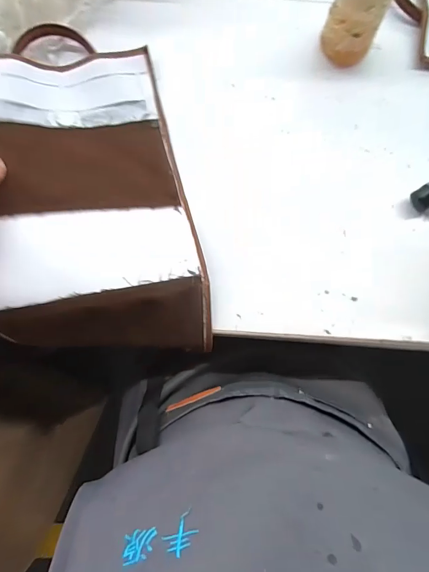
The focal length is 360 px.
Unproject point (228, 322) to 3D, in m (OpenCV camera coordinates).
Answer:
(0.016, 0.040, 0.408)

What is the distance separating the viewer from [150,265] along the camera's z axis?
0.379 m

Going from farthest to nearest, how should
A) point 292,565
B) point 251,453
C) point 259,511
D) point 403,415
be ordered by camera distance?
1. point 403,415
2. point 251,453
3. point 259,511
4. point 292,565

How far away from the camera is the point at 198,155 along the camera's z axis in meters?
0.446

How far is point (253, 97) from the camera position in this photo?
457 millimetres

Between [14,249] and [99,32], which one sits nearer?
[14,249]

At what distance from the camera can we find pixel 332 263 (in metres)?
0.422

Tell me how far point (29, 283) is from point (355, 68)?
470 millimetres

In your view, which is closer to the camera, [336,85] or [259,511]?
[259,511]

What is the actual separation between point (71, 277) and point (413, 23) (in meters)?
0.533

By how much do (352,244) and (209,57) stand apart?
0.999ft

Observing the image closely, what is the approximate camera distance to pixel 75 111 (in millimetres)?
432

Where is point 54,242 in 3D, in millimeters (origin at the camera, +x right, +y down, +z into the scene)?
(-158, -44, 361)

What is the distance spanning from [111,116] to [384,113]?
34.6cm

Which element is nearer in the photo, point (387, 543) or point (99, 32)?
point (387, 543)

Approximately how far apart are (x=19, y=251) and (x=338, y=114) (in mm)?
409

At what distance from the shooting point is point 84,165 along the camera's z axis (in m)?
0.418

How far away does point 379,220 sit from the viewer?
433mm

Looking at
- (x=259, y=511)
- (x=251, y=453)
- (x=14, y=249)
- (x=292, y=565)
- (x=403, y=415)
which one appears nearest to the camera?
(x=292, y=565)

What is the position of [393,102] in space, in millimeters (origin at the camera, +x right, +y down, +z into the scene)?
(233, -239, 455)

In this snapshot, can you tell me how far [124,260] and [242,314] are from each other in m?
0.144

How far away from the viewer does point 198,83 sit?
456 millimetres

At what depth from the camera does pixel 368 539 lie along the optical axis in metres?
0.177
